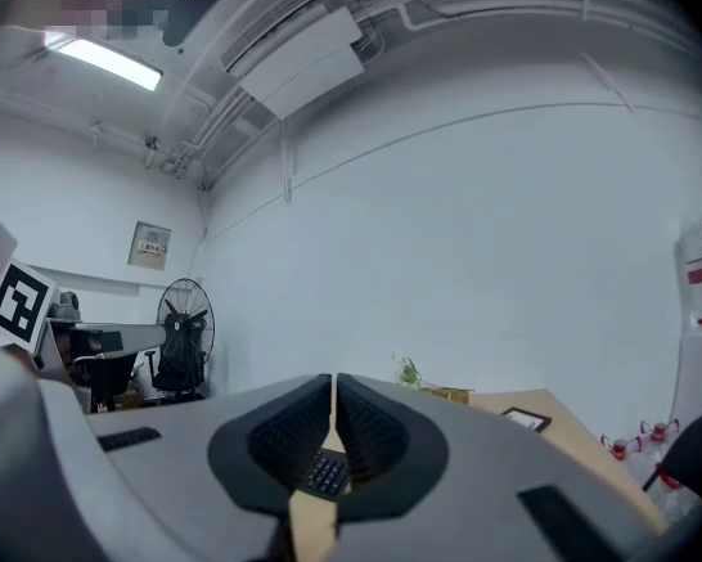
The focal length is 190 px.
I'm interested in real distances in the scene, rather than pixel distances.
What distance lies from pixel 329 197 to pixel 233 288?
4.036 ft

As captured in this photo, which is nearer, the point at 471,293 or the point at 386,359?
the point at 471,293

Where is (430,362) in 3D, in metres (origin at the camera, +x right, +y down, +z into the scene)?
(0.355, 0.358, 0.808)

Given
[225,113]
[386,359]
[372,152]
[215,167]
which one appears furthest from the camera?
[215,167]

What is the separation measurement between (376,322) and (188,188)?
2.965m

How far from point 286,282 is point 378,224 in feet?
2.393

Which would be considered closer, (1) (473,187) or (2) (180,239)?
(1) (473,187)

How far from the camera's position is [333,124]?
132.8cm

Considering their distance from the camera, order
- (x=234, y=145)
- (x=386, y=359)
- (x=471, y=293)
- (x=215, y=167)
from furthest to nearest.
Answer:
(x=215, y=167), (x=234, y=145), (x=386, y=359), (x=471, y=293)

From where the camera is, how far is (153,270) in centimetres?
162.9

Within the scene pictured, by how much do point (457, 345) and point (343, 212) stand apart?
0.928 m

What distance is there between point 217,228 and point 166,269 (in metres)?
0.832

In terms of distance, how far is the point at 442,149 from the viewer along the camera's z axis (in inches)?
35.18

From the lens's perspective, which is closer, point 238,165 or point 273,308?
point 273,308

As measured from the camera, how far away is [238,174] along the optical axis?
193.7 cm

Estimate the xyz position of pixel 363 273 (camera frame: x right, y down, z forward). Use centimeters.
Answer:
(6.5, -4.1, 103.0)

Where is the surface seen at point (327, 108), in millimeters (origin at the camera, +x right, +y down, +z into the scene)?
(-182, -1559, 1401)

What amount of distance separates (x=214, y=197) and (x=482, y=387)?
132.30 inches

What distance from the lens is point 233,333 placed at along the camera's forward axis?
1.554 m

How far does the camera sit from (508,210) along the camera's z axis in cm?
72.6

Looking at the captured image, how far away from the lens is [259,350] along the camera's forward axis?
1.353 meters

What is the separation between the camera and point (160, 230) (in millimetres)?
1699

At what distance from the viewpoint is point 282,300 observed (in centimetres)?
129.6
